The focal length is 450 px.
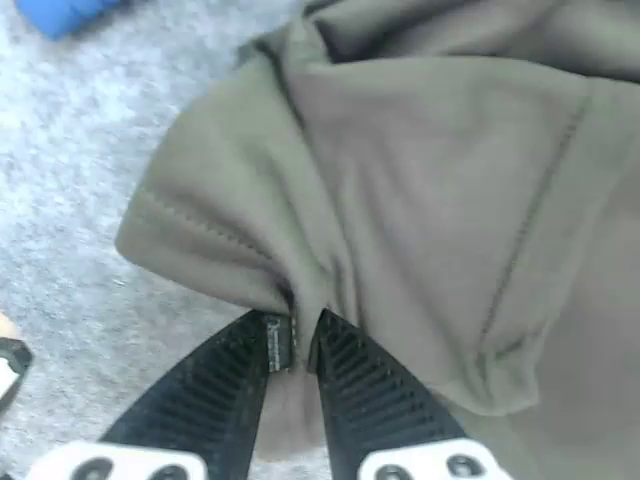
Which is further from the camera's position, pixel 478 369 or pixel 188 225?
pixel 478 369

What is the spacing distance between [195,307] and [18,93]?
0.269 ft

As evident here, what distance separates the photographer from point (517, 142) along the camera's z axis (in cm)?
12.6

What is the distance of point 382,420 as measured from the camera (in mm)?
87

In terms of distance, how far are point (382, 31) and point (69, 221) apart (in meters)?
0.109

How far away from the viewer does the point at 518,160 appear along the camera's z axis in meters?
0.128

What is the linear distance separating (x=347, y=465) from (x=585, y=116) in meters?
0.106

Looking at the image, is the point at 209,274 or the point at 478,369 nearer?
the point at 209,274

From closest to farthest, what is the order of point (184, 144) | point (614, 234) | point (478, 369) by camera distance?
1. point (184, 144)
2. point (614, 234)
3. point (478, 369)

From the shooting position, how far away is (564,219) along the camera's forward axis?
13.5 cm

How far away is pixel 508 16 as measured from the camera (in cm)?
10.9

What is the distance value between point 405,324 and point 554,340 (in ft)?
0.175

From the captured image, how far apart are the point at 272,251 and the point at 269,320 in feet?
0.062

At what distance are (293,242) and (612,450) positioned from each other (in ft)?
0.517

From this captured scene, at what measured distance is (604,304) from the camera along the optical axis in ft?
0.489

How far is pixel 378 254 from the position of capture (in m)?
0.138

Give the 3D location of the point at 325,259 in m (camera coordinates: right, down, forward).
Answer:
(-0.001, 0.006, 0.134)

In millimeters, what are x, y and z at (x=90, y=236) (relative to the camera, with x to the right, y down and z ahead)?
(-76, -1, 144)

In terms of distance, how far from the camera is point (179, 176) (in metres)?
0.117

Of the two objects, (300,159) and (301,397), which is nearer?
(300,159)

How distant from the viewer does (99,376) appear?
0.569 feet

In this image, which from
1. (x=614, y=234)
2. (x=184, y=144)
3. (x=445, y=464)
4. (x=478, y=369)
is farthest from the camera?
(x=478, y=369)

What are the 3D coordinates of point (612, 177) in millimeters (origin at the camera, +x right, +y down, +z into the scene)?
(80, -18, 129)
